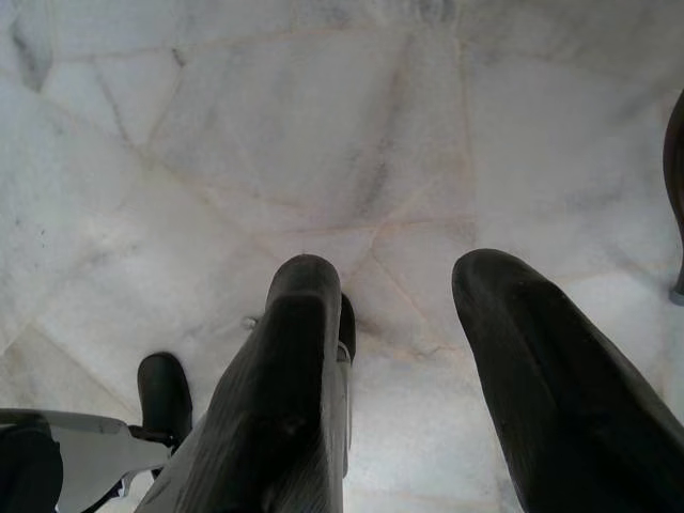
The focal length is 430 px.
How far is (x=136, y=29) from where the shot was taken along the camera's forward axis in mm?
654

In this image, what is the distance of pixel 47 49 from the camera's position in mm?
661

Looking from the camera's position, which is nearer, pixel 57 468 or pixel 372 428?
pixel 57 468

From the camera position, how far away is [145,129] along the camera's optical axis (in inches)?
25.45

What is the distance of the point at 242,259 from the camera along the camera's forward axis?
63.0 centimetres

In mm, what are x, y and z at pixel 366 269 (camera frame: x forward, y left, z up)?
(619, -38, -30)

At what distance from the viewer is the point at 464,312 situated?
9.8 cm

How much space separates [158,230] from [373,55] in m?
0.415

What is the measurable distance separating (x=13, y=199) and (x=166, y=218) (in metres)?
0.244

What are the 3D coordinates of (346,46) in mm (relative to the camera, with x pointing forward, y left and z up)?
(635, -11, 303)

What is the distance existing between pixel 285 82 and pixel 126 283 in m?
0.386

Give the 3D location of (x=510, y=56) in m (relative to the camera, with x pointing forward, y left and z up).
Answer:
(0.624, -0.252, 0.285)

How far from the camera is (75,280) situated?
64.6 centimetres

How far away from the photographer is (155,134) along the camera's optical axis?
0.645m

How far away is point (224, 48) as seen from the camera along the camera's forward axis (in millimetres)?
645

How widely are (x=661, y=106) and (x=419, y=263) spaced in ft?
1.381

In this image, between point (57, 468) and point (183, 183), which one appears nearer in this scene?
point (57, 468)

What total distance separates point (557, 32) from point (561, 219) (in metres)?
0.277

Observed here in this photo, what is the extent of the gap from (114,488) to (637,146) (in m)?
0.778

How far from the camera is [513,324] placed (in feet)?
0.230

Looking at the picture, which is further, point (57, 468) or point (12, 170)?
point (12, 170)
